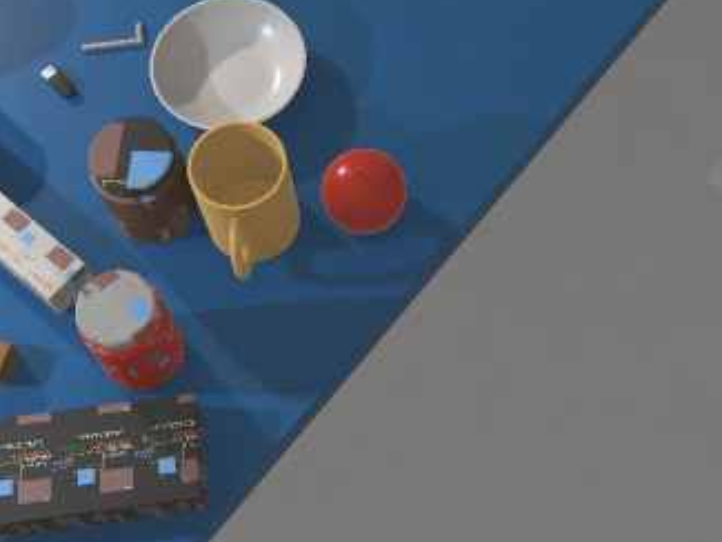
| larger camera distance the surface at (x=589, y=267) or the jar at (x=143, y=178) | the surface at (x=589, y=267) |
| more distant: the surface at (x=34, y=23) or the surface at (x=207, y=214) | the surface at (x=34, y=23) |
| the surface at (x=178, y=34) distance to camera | 133 cm |
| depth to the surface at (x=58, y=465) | 116 cm |
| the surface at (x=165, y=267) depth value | 126 cm |
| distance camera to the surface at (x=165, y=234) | 125 cm |
